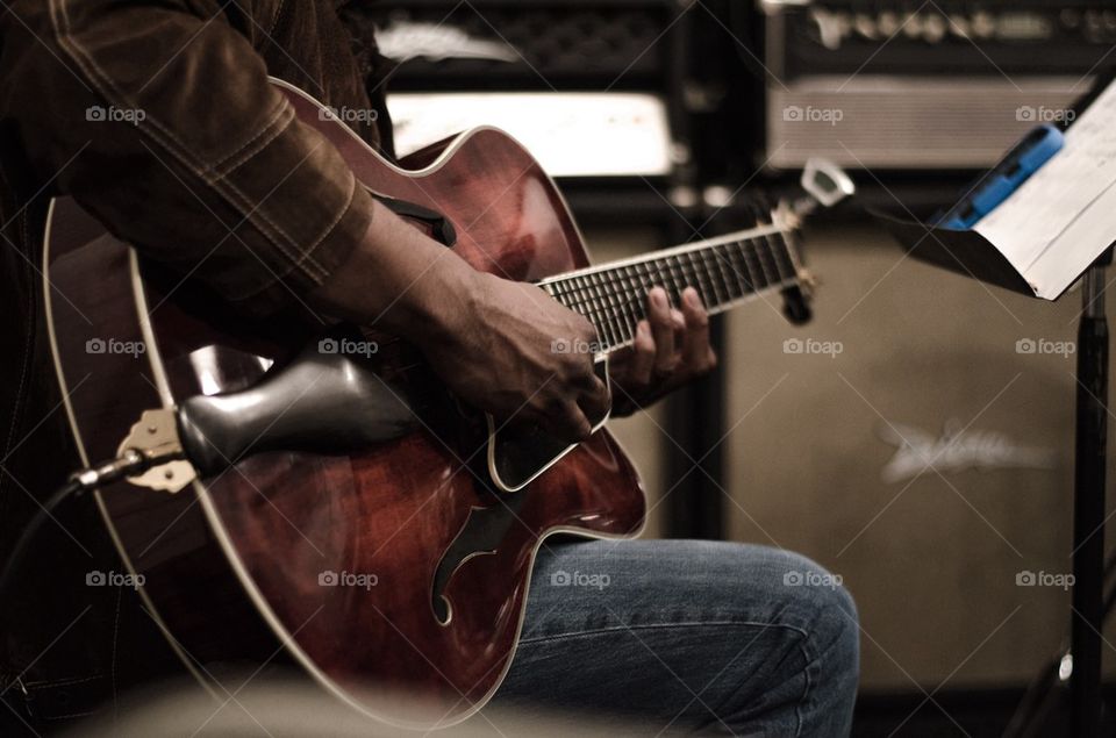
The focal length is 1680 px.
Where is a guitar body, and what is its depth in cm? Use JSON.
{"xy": [313, 516], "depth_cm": 113.0}
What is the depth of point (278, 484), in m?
1.119
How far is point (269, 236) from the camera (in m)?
1.110
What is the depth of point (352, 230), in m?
1.135
